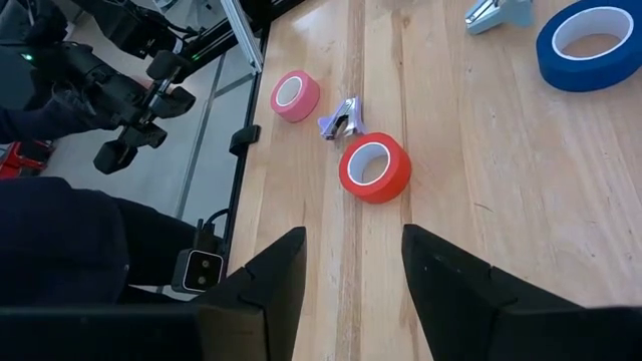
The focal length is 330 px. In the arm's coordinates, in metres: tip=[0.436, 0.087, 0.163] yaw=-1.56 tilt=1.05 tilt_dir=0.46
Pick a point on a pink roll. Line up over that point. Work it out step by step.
Pink roll: pixel (296, 95)
Where the gripper would land: (480, 308)
Gap right in the image ≈ -0.143 m
Gap up in the image ≈ 0.255 m
Image right, in the arm's axes = (cos(yaw), sin(yaw)) = (cos(-1.56), sin(-1.56)) = (0.011, -1.000)
Image up, in the arm's axes = (-sin(yaw), cos(yaw)) = (1.000, 0.011)
Move = gap right · image right + gap up · image up = -0.143 · (0.011, -1.000) + 0.255 · (1.000, 0.011) = (0.253, 0.146) m
New position = tip + move = (0.436, 0.087) + (0.253, 0.146) = (0.689, 0.233) m
Length of the move = √(0.253² + 0.146²) = 0.292 m
Lined up before moving (within 0.02 m)? 0.292 ≥ 0.02, so no
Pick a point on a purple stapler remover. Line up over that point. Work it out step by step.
Purple stapler remover: pixel (341, 117)
Where the gripper would land: (480, 308)
Gap right in the image ≈ -0.086 m
Gap up in the image ≈ 0.196 m
Image right, in the arm's axes = (cos(yaw), sin(yaw)) = (cos(-1.56), sin(-1.56)) = (0.011, -1.000)
Image up, in the arm's axes = (-sin(yaw), cos(yaw)) = (1.000, 0.011)
Move = gap right · image right + gap up · image up = -0.086 · (0.011, -1.000) + 0.196 · (1.000, 0.011) = (0.195, 0.088) m
New position = tip + move = (0.436, 0.087) + (0.195, 0.088) = (0.631, 0.175) m
Length of the move = √(0.195² + 0.088²) = 0.214 m
Lined up before moving (within 0.02 m)? 0.214 ≥ 0.02, so no
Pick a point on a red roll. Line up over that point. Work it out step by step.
Red roll: pixel (375, 165)
Where the gripper would land: (480, 308)
Gap right in the image ≈ -0.057 m
Gap up in the image ≈ 0.128 m
Image right, in the arm's axes = (cos(yaw), sin(yaw)) = (cos(-1.56), sin(-1.56)) = (0.011, -1.000)
Image up, in the arm's axes = (-sin(yaw), cos(yaw)) = (1.000, 0.011)
Move = gap right · image right + gap up · image up = -0.057 · (0.011, -1.000) + 0.128 · (1.000, 0.011) = (0.127, 0.058) m
New position = tip + move = (0.436, 0.087) + (0.127, 0.058) = (0.563, 0.145) m
Length of the move = √(0.127² + 0.058²) = 0.140 m
Lined up before moving (within 0.02 m)? 0.140 ≥ 0.02, so no
